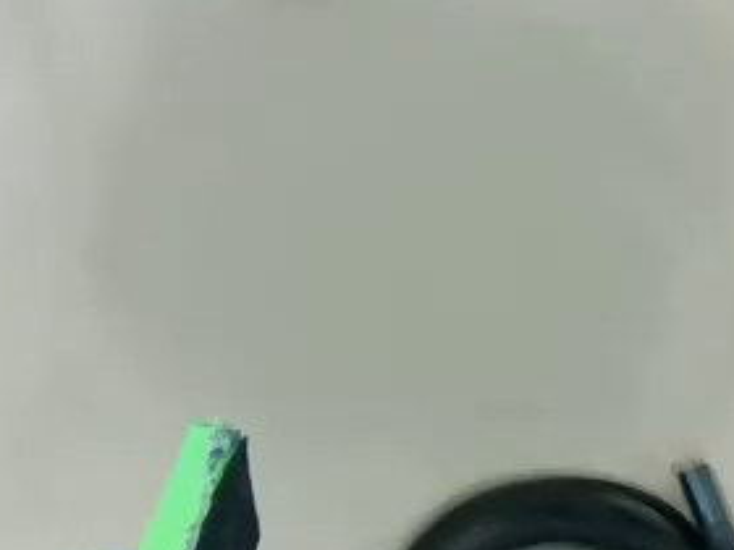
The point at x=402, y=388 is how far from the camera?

317 mm

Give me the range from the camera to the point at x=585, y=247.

328 mm

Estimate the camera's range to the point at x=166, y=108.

353 mm

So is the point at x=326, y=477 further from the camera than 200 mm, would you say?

yes

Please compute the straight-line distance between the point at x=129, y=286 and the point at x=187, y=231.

29 mm

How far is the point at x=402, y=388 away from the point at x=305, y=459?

41 mm

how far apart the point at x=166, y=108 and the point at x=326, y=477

152 mm

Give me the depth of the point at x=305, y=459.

312 mm

